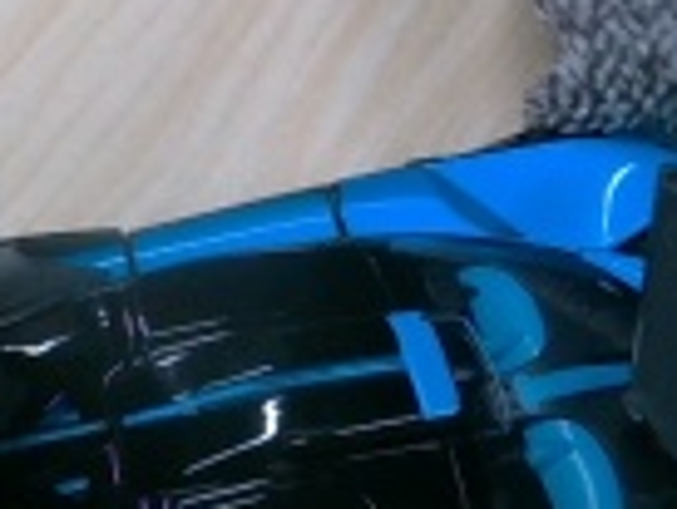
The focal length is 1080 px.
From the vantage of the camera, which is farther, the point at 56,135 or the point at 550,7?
the point at 56,135

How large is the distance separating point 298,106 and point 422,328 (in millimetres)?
78

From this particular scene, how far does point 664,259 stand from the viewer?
93 mm

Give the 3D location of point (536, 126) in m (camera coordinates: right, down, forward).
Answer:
(0.022, -0.015, 0.127)

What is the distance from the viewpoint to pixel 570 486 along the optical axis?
93 millimetres

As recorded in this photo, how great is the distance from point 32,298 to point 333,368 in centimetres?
2.9

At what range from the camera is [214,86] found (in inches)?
6.68

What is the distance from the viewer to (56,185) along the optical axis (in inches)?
6.16

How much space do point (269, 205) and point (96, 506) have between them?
0.130 ft

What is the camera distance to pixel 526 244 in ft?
0.357

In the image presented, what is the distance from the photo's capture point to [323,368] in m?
0.093

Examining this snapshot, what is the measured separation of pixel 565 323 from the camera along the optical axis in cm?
10.3

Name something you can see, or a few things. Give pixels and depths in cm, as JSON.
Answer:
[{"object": "blue toy car", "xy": [333, 452], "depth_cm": 8.8}]

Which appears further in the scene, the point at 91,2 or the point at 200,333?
the point at 91,2

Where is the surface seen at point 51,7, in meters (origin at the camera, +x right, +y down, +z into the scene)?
(-0.050, -0.043, 0.179)

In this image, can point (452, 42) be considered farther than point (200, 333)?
Yes

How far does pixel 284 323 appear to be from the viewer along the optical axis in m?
0.097

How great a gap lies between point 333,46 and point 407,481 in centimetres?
10.3
